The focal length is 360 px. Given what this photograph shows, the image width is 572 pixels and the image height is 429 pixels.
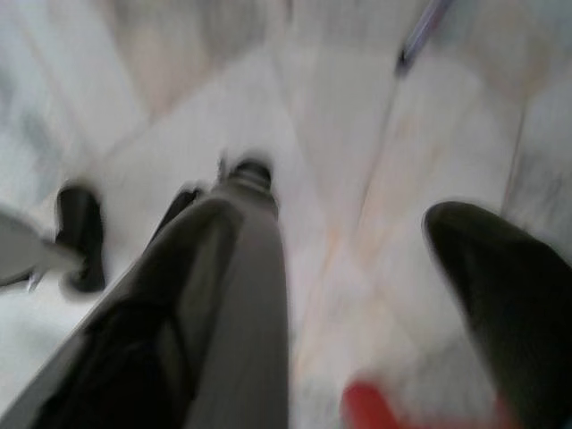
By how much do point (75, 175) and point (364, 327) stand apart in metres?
0.576

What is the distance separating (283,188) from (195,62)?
0.832 feet

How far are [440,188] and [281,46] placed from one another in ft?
1.209

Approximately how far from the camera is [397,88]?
0.616 metres

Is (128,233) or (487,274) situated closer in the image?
(487,274)

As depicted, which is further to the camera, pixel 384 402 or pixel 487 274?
pixel 384 402

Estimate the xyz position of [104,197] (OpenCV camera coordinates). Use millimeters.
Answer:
(-308, -23, 616)

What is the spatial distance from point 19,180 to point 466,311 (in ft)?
2.364

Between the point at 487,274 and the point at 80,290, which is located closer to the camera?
the point at 487,274

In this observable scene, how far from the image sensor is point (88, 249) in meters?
0.534

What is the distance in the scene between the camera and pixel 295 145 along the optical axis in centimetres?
62.0

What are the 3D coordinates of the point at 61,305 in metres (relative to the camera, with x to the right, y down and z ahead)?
(-0.397, 0.166, 0.642)

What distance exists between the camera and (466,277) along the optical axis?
82 millimetres

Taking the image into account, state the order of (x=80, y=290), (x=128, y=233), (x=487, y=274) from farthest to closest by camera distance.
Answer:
(x=128, y=233) > (x=80, y=290) > (x=487, y=274)

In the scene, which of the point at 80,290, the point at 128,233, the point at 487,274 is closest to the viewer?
the point at 487,274

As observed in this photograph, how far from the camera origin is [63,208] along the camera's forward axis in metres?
0.514

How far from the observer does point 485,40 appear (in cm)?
61.4

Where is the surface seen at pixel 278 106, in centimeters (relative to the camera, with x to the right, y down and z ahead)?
(-1.1, -17.6, 60.9)

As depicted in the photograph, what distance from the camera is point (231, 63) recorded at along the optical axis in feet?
1.954

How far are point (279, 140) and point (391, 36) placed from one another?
0.842ft

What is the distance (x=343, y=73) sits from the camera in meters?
0.607

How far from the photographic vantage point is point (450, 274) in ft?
0.291
